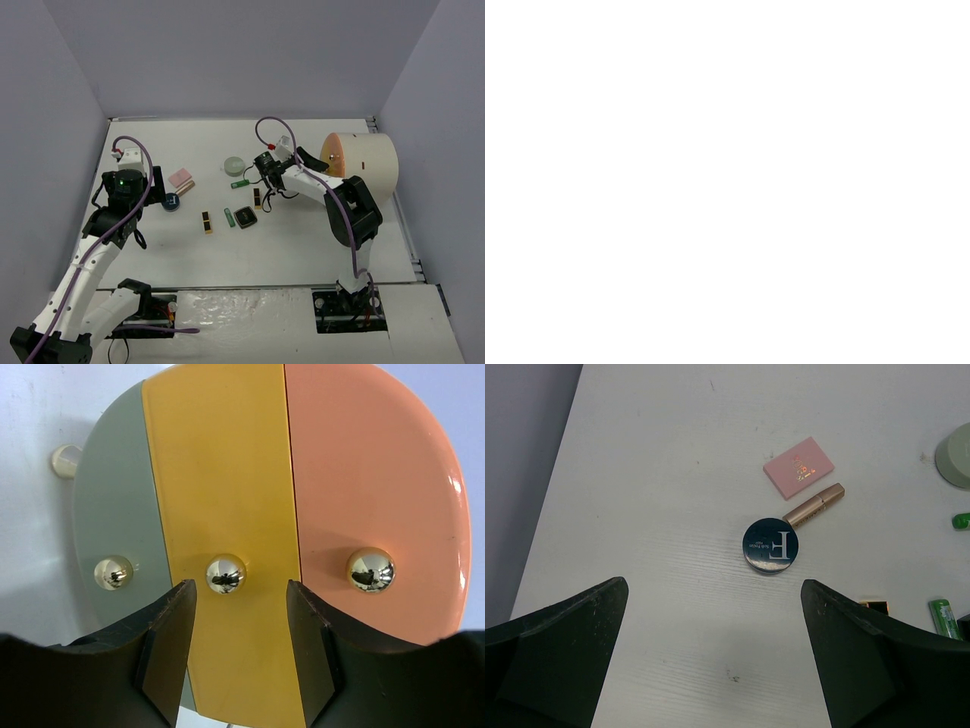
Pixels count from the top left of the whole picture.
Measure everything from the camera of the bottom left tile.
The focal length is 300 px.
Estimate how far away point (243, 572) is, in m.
0.16
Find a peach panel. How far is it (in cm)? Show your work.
Position in the image: (379, 477)
Opposite edges: (297, 509), (465, 495)
Apparent size = √((465 − 297)² + (509 − 495)²) = 169 px
Actual size ≈ 7.5 cm
Depth = focal length × actual size ÷ apparent size = 300 × 7.5 ÷ 169 = 13.3 cm
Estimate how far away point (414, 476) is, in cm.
13.5
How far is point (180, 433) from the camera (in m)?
0.16
